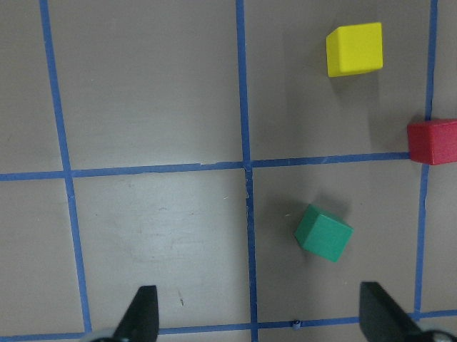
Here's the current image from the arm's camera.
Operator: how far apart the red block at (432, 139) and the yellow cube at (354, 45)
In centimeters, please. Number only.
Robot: 14.6
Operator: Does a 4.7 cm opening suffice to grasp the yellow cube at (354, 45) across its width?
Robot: No.
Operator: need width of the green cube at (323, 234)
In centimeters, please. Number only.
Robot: 6.3
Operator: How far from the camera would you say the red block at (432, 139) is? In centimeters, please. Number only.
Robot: 39.4
